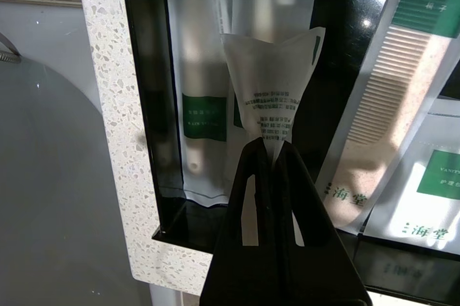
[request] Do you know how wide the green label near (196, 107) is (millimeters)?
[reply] 27 mm
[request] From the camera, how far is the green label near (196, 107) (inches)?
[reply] 7.2 in
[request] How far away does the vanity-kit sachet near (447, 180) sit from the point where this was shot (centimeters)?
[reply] 17.0 cm
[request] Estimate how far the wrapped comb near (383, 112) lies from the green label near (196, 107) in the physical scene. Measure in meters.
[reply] 0.102 m
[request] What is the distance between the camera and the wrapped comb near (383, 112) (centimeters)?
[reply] 16.2 cm
